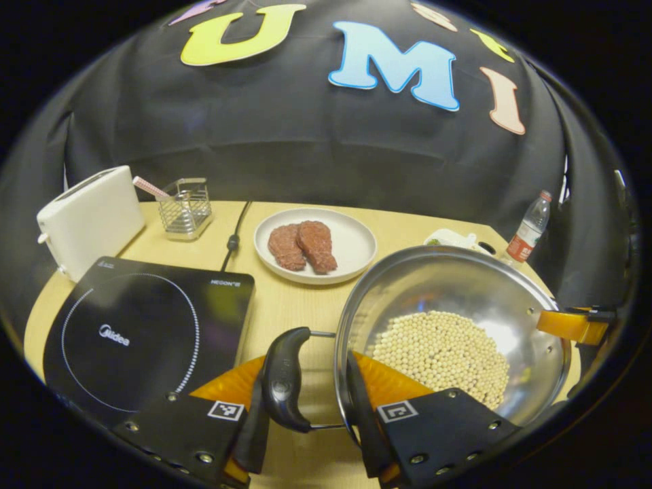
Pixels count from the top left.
From where this photo was taken, how far away is pixel x=283, y=377? Measure in cm. Leave out the unit.
9.3
What depth would a depth sensor at the camera report for the black induction cooktop near x=144, y=333? Measure in cm. Leave out the unit.
14.3
From the black induction cooktop near x=144, y=333, how far is the bean-filled pot near x=456, y=318? Measure in cm. Leave out the unit.
36.4
In the actual world, pixel x=227, y=294 is how far from pixel x=283, y=377? Measure in cm. Leave out the unit.
15.3
Please report the distance between the lens and the bean-filled pot near x=456, y=318. Measure in cm. Leave out the unit.
22.9
What's the distance to pixel x=466, y=291 from the camera position? Measure in cm. Leave out the unit.
23.7
